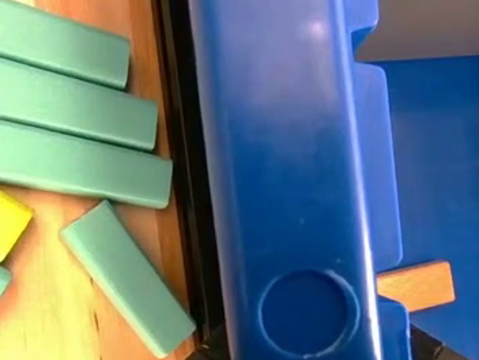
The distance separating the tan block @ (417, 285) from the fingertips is 15.9 cm.
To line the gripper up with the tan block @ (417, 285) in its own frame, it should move 7.5 cm to the right and 5.7 cm down.
